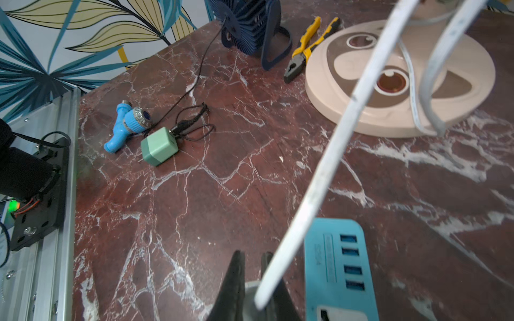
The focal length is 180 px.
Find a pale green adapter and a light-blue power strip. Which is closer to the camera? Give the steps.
Pale green adapter: at (159, 147), depth: about 26.9 cm
Light-blue power strip: at (340, 292), depth: about 14.1 cm
Depths: 14.1 < 26.9
Closer: light-blue power strip
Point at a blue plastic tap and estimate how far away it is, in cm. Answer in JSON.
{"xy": [132, 121], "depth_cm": 30.8}
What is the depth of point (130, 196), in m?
0.27
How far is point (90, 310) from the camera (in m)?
0.20
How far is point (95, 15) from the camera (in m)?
0.43
